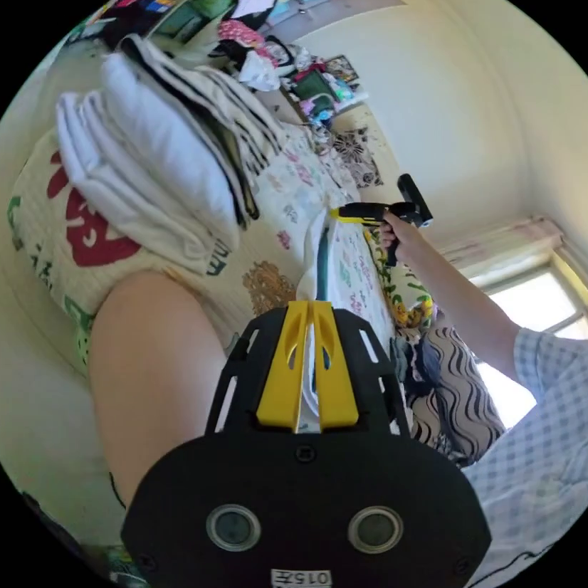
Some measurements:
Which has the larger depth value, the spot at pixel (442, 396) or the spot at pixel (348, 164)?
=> spot at pixel (348, 164)
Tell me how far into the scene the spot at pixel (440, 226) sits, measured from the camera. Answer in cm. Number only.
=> 212
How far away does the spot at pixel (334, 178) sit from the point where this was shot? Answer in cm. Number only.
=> 151
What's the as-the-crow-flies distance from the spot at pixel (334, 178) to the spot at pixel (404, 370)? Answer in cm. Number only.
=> 157
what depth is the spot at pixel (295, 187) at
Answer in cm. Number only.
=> 72
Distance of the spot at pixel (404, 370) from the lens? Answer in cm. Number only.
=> 108
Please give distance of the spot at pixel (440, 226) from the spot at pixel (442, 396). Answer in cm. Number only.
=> 214
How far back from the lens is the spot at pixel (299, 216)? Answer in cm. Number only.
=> 66
